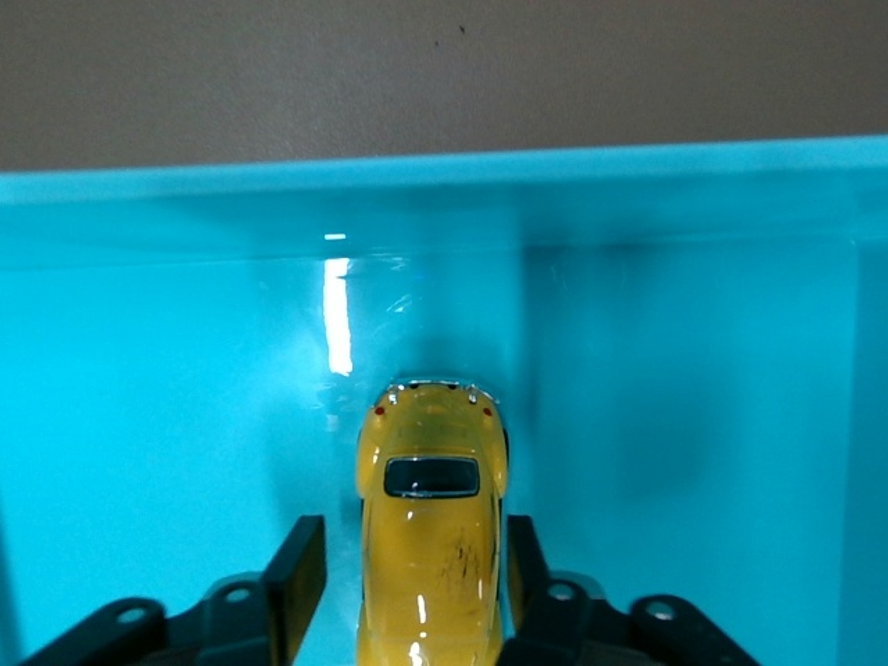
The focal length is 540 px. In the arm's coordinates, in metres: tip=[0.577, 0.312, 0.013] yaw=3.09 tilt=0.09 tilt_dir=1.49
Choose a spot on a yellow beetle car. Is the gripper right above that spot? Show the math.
Yellow beetle car: pixel (430, 533)
Where the gripper would land: (414, 542)
Offset right in the picture ≈ 0.006 m
Offset up in the picture ≈ 0.017 m
Picture right, in the arm's axes = (cos(yaw), sin(yaw)) = (cos(3.09), sin(3.09)) = (-0.999, 0.052)
Picture up, in the arm's axes = (-sin(yaw), cos(yaw)) = (-0.052, -0.999)
Move = offset right × picture right + offset up × picture up = 0.006 × (-0.999, 0.052) + 0.017 × (-0.052, -0.999) = (-0.007, -0.017) m
Target = tip + move = (0.577, 0.312) + (-0.007, -0.017) = (0.570, 0.295) m
Distance to move = √((-0.007)² + (-0.017)²) = 0.018 m
Lined up (within 0.02 m)? 0.018 < 0.02, so yes
